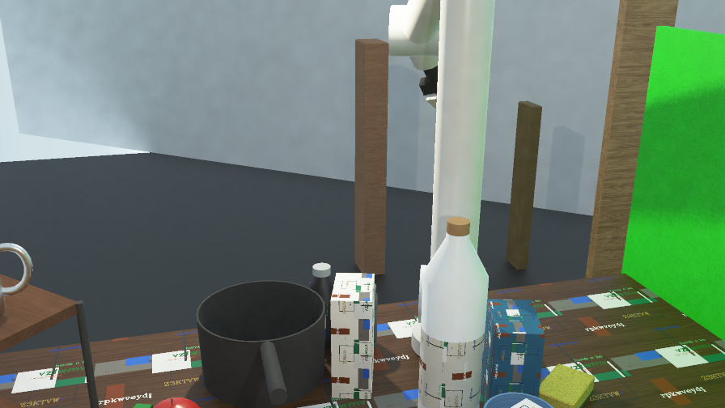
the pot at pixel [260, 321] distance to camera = 120.2 centimeters
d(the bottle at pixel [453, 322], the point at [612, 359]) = 41.0 centimeters
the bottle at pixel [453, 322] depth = 90.9 centimeters
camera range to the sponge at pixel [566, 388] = 103.5 centimeters
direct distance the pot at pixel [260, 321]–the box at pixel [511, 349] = 45.8 centimeters
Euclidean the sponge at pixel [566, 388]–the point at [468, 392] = 18.2 centimeters
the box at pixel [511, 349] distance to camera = 94.5 centimeters
